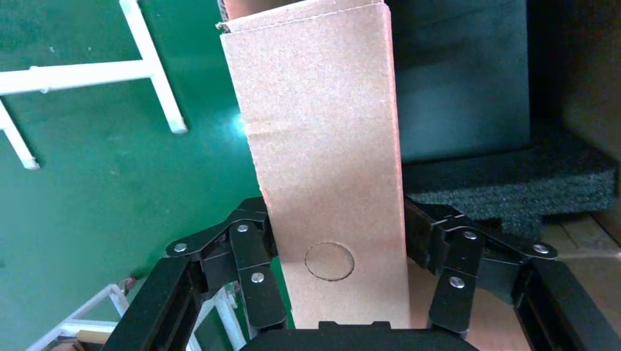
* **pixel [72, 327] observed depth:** 53.8 inches
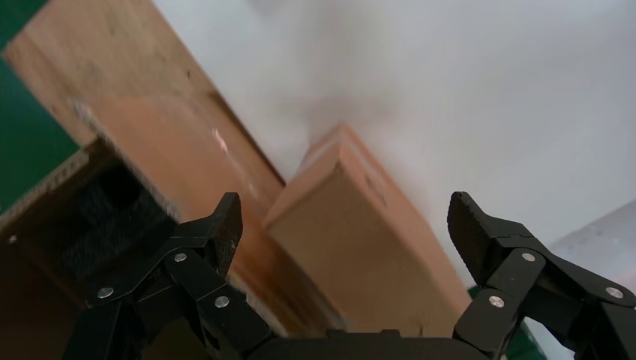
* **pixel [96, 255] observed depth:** 14.3 inches
